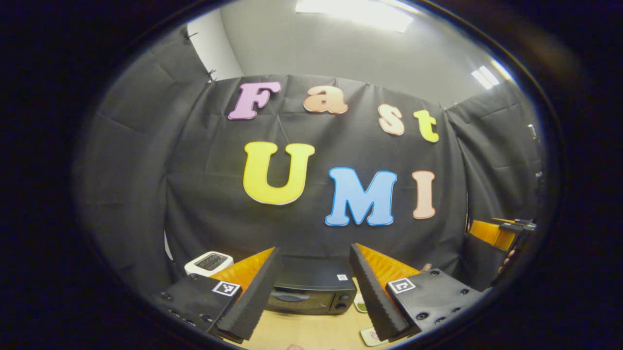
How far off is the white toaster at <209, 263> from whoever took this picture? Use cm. 42.0 centimetres
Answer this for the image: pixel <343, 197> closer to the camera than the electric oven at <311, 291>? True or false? False
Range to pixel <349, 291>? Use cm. 33.3 centimetres
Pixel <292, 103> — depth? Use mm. 792 millimetres
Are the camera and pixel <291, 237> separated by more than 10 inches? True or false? True
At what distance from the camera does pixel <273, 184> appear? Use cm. 72.1 centimetres
